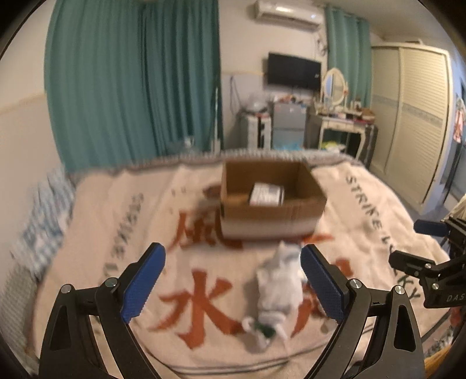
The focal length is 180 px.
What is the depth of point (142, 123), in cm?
174.4
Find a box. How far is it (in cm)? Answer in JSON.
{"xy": [271, 198], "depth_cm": 41.6}
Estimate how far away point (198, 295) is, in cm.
28.9
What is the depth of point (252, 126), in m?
1.765
